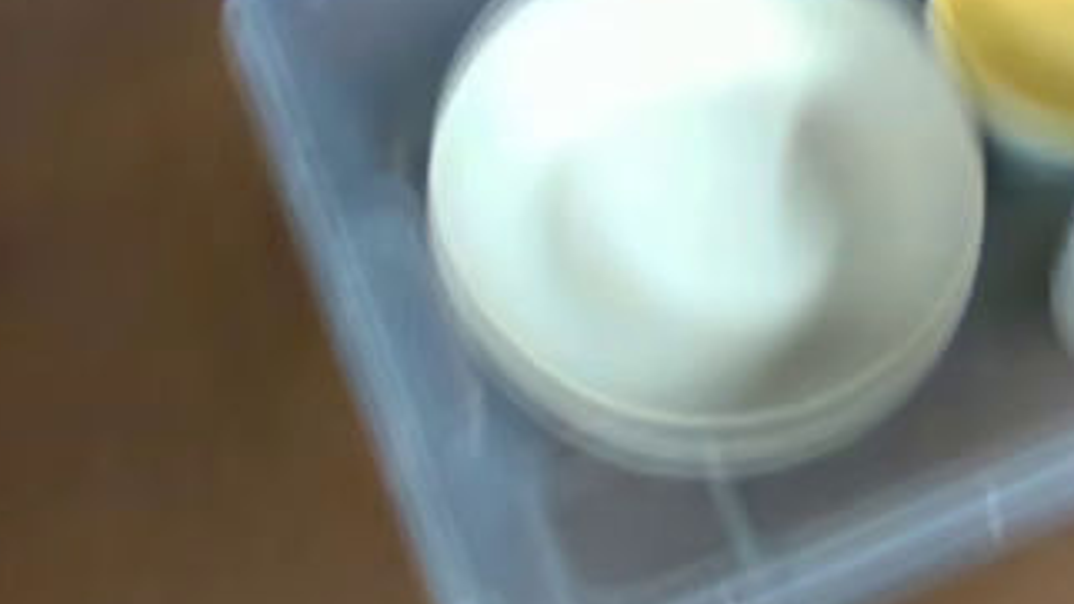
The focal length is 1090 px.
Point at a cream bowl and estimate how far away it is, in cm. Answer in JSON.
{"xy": [708, 178], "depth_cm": 44.7}
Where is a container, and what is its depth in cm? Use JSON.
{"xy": [348, 312], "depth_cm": 33.5}
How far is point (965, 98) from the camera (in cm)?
40.9
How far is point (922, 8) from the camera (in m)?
0.483
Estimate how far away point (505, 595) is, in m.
0.345
